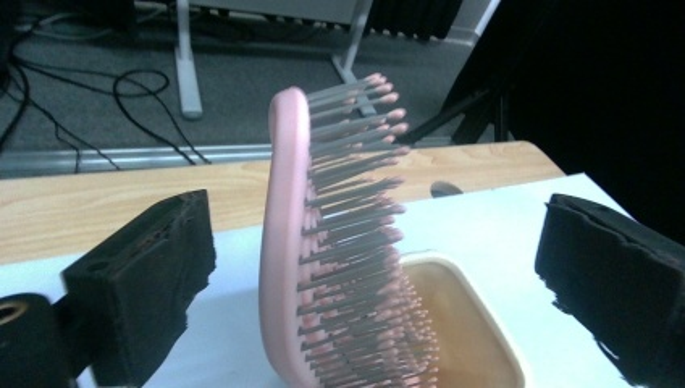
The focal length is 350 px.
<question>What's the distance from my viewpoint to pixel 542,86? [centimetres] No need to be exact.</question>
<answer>128</answer>
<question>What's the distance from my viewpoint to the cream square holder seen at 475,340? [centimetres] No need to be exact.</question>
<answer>18</answer>
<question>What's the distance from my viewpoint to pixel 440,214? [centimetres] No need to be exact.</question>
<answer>38</answer>
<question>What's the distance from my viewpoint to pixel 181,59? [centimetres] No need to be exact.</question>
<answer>141</answer>
